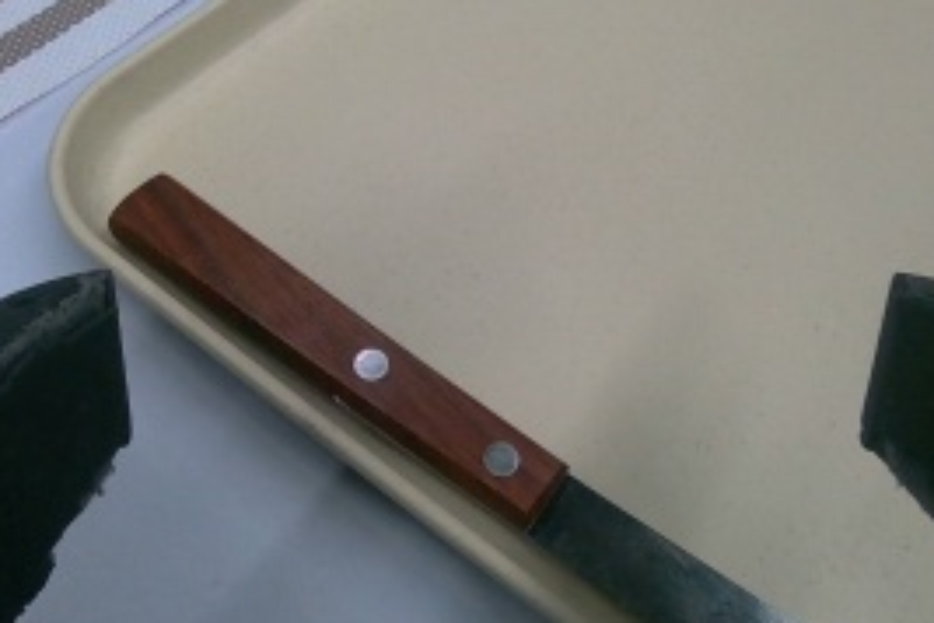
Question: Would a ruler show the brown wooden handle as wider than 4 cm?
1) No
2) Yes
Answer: 1

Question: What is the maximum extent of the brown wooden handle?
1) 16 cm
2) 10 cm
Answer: 2

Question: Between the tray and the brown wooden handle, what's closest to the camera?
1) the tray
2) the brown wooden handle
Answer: 2

